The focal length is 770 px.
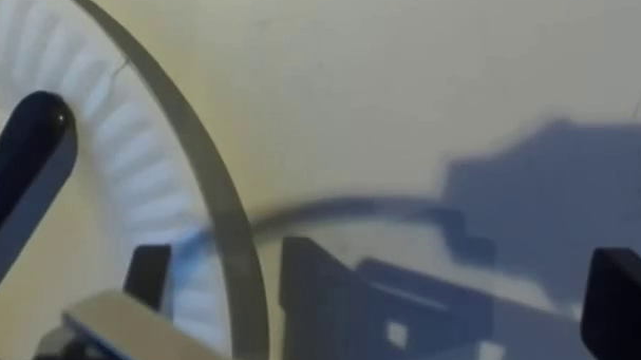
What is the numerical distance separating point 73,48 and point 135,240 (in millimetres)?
55

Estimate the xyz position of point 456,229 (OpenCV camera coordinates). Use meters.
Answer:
(0.035, 0.013, 0.208)

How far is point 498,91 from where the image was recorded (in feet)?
0.647

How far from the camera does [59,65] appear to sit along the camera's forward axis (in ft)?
0.663

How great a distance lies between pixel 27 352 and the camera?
0.235m

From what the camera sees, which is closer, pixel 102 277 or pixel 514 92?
pixel 514 92

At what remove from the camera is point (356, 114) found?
0.204m

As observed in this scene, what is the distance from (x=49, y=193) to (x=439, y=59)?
116 mm

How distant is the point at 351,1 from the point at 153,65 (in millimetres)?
55

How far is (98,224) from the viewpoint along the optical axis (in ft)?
0.724

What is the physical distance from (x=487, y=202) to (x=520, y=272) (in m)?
0.021

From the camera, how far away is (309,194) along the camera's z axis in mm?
211

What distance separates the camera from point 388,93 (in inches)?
7.93

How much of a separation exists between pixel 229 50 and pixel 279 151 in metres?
0.030

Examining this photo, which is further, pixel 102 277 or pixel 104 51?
pixel 102 277

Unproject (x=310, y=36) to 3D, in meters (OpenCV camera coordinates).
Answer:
(-0.003, -0.037, 0.201)

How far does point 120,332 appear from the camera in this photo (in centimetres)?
10.8

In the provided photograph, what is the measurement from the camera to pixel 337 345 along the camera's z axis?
22.2 cm

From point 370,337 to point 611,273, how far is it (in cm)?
7.8

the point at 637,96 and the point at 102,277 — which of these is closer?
the point at 637,96

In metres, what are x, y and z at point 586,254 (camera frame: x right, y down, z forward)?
(0.066, 0.019, 0.204)
